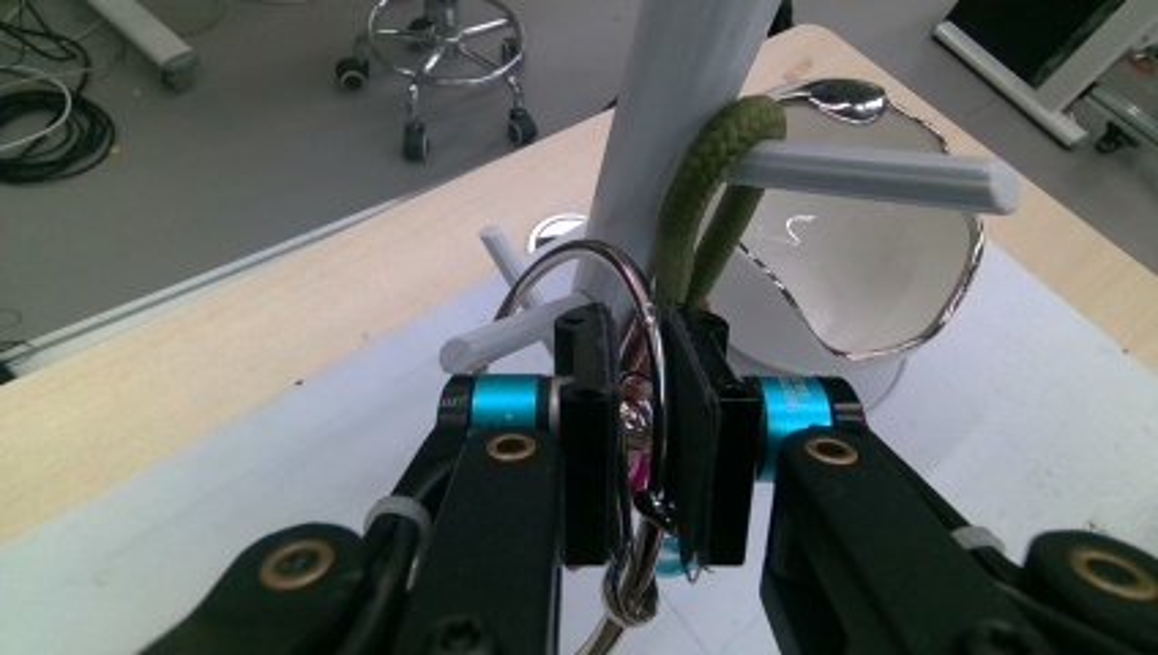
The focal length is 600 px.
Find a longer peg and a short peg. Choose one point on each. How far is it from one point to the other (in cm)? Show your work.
Longer peg: at (872, 173), depth ≈ 8.6 cm
Short peg: at (512, 339), depth ≈ 10.3 cm
Offset in the image plane ≈ 6.0 cm
Depth offset = 10.3 - 8.6 = 1.7 cm
Distance = √(offset in the image plane² + depth offset²) = √(6.0² + 1.7²) = 6.2 cm
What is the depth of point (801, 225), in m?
0.311
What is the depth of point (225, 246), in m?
1.016
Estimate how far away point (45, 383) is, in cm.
27.1
